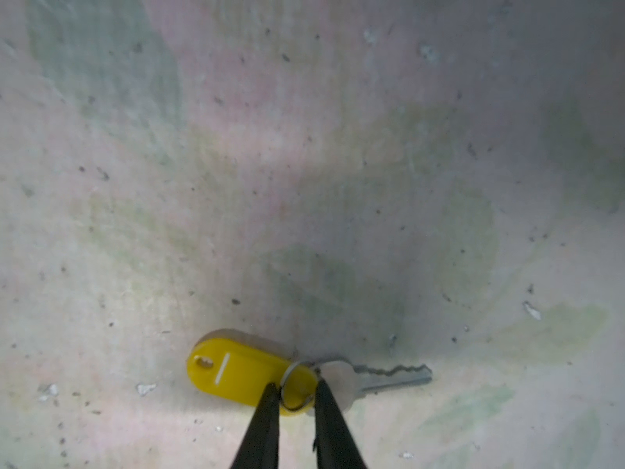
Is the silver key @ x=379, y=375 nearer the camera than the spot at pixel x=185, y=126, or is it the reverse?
spot at pixel x=185, y=126
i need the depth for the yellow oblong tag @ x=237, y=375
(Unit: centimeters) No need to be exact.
9
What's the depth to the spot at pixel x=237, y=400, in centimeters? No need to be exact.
9
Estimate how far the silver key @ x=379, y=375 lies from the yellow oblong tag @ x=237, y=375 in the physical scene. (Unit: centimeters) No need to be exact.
6
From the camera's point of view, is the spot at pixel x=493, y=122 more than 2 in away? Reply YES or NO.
YES.
